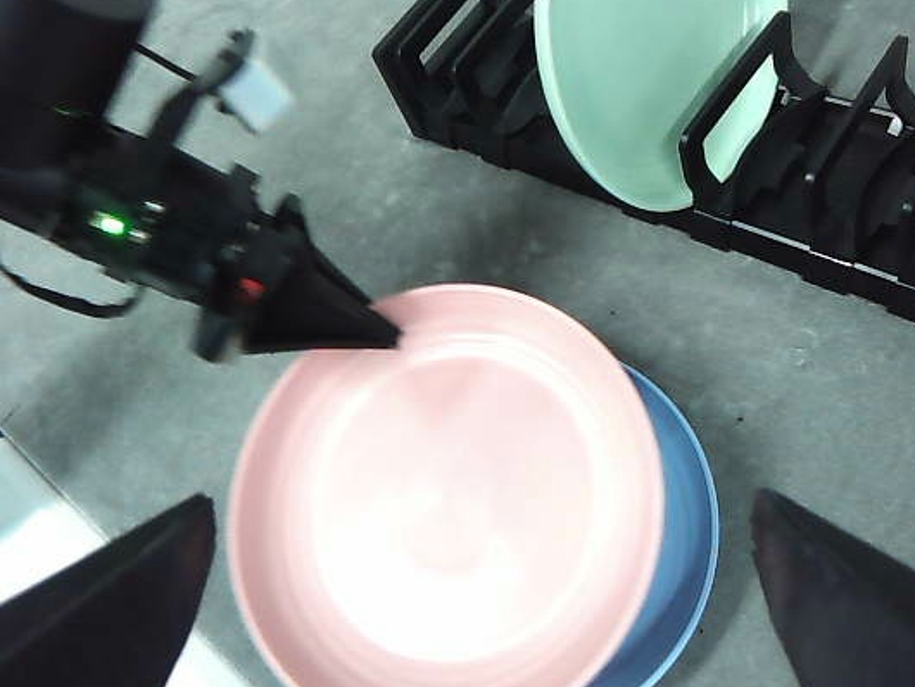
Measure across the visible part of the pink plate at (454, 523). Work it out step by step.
True size ≈ 22.3 cm
Edges: (228, 516), (719, 516)
Apparent size = 719 - 228 = 491 px
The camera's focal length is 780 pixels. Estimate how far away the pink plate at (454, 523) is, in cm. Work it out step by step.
Depth = focal length · true size / apparent size = 780 · 22.3 / 491 = 35.4 cm
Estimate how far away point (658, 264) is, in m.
0.464
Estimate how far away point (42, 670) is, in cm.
8.2
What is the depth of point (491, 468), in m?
0.372
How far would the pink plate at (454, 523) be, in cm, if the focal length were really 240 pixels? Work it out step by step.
Depth = focal length · true size / apparent size = 240 · 22.3 / 491 = 10.9 cm
